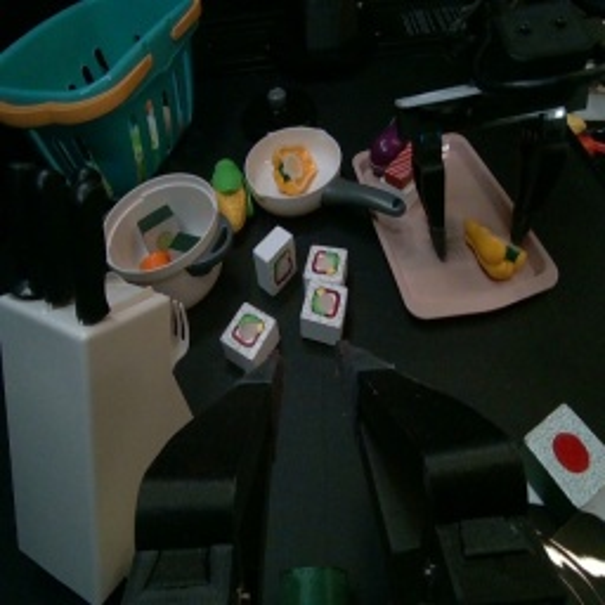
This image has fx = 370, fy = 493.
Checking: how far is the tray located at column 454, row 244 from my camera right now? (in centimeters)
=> 39.8 cm
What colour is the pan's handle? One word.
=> Grey
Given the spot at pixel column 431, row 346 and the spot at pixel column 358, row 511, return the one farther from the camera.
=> the spot at pixel column 431, row 346
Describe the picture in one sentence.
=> A robot gripper reaches over a dark table holding toy sushi blocks, a toy pan and pot, a tray of toy food, a knife block and a basket.
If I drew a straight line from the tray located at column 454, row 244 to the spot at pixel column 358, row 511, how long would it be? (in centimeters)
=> 23.8 cm
